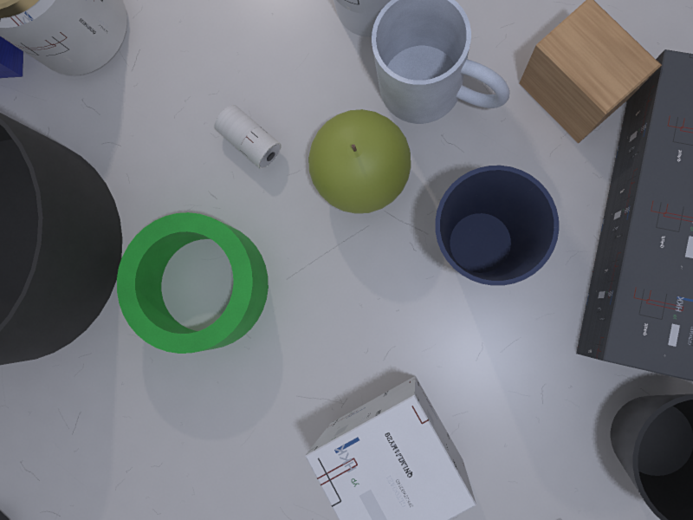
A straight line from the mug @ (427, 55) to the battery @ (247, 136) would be 6.2 inches long.
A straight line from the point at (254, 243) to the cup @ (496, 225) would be 7.6 inches long.
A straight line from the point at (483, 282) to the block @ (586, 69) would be 6.4 inches long.
